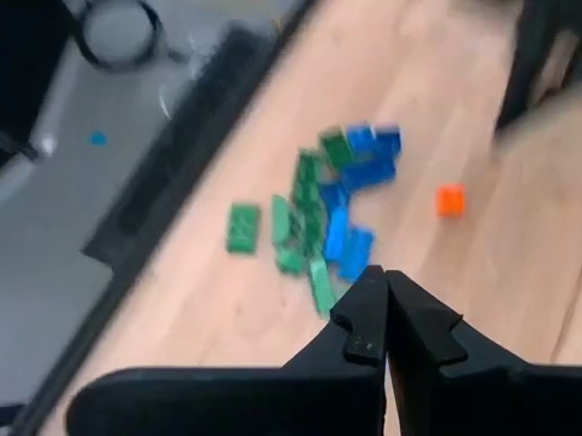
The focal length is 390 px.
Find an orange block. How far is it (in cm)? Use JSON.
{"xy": [451, 199], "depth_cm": 51.0}
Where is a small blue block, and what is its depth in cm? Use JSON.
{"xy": [338, 218], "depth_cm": 47.1}
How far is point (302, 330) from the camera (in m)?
0.462
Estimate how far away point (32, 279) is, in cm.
128.7
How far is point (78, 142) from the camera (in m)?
1.416
